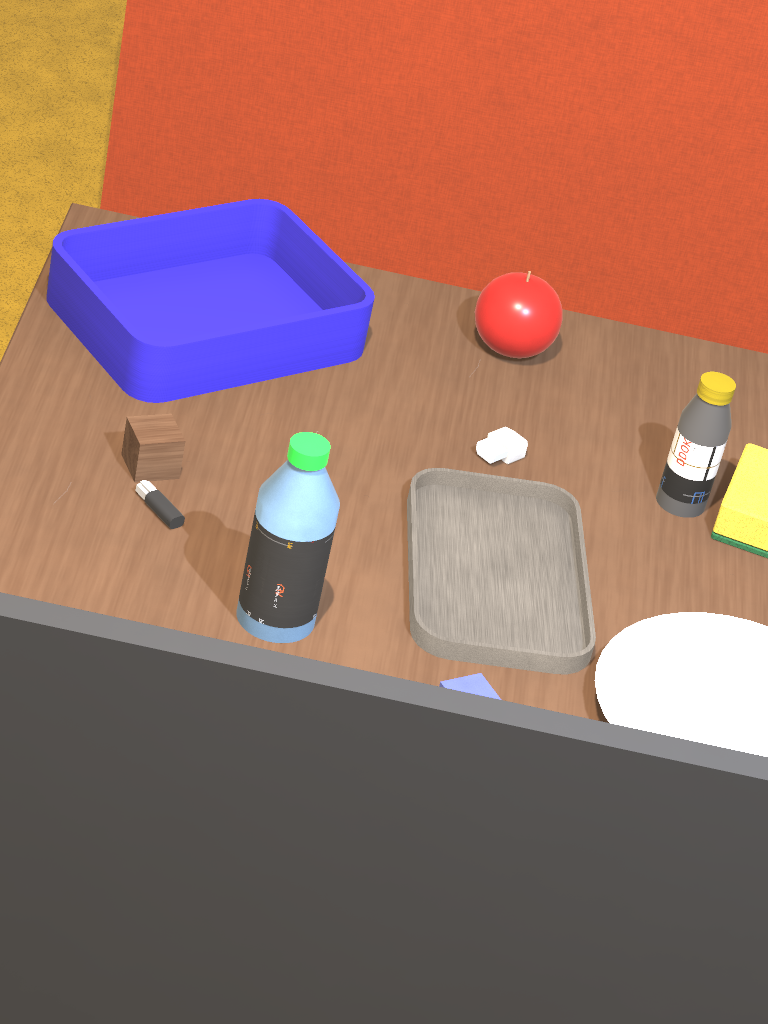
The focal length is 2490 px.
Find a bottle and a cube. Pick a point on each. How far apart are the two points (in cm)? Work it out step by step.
Bottle: pixel (697, 447), depth: about 206.9 cm
Cube: pixel (153, 447), depth: about 199.6 cm
Offset in the image plane: about 44.6 cm
Depth offset = 206.9 - 199.6 = 7.3 cm
Total distance = sqrt(offset in the image plane^2 + depth offset^2) = sqrt(44.6^2 + 7.3^2) = 45.2 cm
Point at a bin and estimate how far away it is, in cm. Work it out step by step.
Pixel: (208, 299)
Opposite edges: (66, 324), (357, 275)
Size in pixels = sqrt((357 - 66)^2 + (324 - 275)^2) = 295 px
Real size: about 26.2 cm
Distance from the camera = focal length * real size / size in pixels = 2490 * 26.2 / 295 = 221.1 cm
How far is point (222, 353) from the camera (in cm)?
211.3
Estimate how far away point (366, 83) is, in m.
2.525
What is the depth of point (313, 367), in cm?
218.7
